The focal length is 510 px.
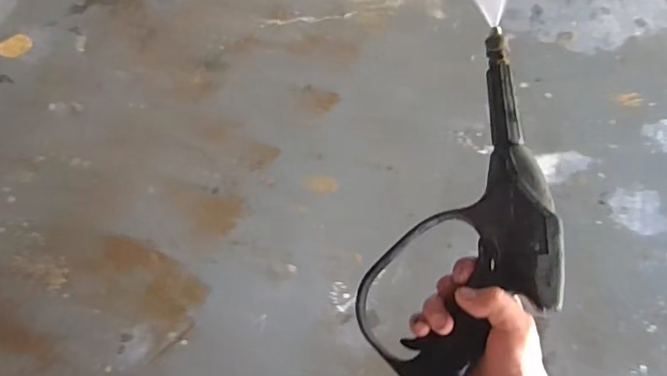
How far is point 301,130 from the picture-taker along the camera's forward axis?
70.96 inches

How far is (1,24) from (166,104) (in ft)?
2.772

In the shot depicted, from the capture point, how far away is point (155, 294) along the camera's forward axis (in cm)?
162.0

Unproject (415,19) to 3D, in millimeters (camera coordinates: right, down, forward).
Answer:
(344, -707, 2089)

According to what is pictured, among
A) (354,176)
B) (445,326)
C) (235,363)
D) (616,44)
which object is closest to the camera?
(445,326)

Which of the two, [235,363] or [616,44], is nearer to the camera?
[235,363]

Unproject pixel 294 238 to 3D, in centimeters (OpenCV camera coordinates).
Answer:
(-12.0, 15.6, 165.5)

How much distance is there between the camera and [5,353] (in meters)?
1.600

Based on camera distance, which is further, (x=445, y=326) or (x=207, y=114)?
(x=207, y=114)

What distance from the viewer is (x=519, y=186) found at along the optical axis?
1.448 feet

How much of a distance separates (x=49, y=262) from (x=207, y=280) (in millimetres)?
524

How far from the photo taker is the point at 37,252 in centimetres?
173.2

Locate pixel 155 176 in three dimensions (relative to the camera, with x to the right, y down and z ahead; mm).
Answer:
(-608, -44, 1814)

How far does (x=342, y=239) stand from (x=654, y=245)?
0.989m

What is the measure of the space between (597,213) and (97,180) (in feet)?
5.581

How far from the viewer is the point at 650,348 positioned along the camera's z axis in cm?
144.3

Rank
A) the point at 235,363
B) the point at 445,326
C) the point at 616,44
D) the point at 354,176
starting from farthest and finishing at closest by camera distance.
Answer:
1. the point at 616,44
2. the point at 354,176
3. the point at 235,363
4. the point at 445,326

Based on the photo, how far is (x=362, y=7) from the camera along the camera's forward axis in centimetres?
213.1

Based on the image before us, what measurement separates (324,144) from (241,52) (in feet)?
1.932

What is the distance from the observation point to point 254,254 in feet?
5.436

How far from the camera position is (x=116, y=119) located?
1958 mm

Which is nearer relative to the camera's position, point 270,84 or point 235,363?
point 235,363

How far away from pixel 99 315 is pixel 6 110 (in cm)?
94.3
